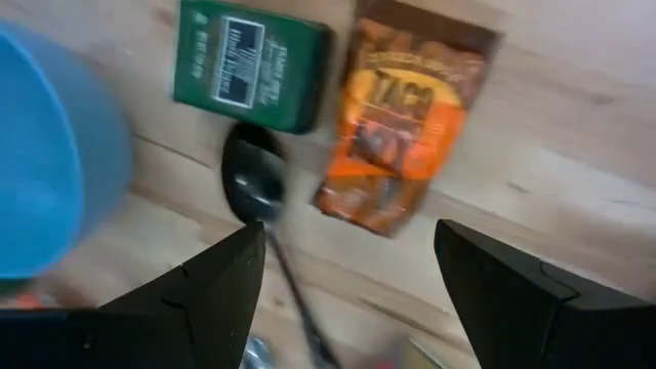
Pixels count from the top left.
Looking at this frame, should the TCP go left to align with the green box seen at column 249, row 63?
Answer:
yes
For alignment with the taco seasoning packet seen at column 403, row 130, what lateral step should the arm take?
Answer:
right: 3.0 cm
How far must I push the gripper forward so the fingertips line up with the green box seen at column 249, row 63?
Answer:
9.2 cm
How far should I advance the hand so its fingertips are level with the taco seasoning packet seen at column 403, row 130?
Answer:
8.1 cm
